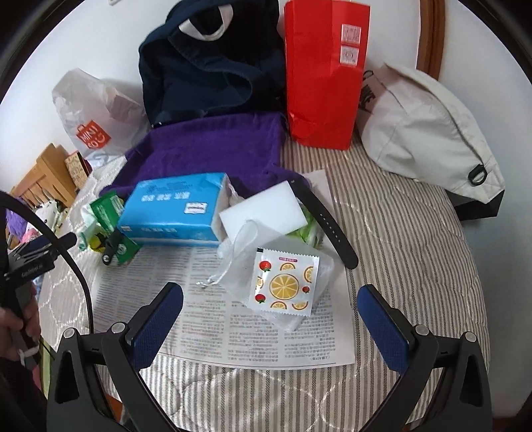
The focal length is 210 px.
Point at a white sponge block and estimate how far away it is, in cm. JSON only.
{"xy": [259, 209], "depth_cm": 20.4}
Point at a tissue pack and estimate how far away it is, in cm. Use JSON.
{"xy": [173, 209], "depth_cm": 22.5}
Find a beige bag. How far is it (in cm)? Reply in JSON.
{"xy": [429, 130], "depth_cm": 19.7}
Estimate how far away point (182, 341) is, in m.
0.190
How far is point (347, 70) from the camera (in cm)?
21.7
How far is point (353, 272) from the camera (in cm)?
22.3
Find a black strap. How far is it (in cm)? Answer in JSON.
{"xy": [328, 223], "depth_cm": 23.6}
